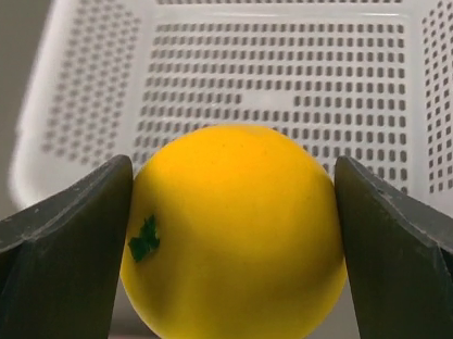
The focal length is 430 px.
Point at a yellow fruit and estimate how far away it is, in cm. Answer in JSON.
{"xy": [240, 275], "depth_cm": 11.4}
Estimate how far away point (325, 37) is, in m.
0.420
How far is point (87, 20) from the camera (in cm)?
38.3
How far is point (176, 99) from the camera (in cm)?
42.4
